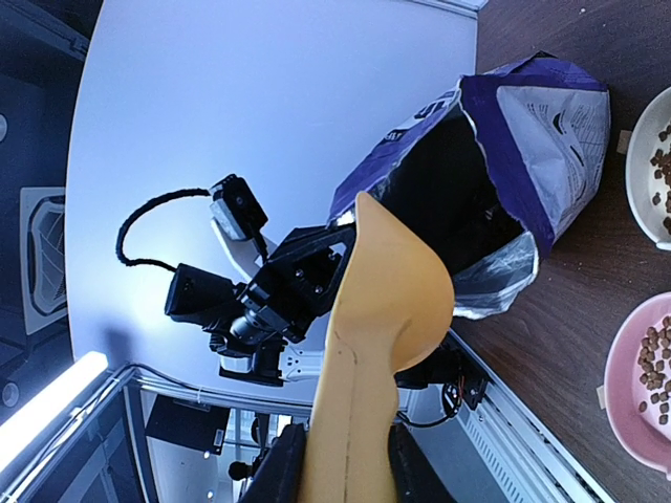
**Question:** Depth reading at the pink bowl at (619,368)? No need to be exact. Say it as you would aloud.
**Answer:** twenty-two centimetres

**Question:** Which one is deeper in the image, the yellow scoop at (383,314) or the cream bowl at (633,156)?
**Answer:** the cream bowl

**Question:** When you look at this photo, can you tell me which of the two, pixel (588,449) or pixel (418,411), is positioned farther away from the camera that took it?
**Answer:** pixel (418,411)

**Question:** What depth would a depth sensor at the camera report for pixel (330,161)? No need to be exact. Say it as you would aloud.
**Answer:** seventy-four centimetres

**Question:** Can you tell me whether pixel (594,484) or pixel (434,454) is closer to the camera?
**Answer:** pixel (594,484)

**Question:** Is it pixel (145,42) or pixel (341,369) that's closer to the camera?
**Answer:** pixel (341,369)

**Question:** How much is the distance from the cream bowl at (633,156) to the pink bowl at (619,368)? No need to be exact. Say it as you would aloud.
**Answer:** eighteen centimetres

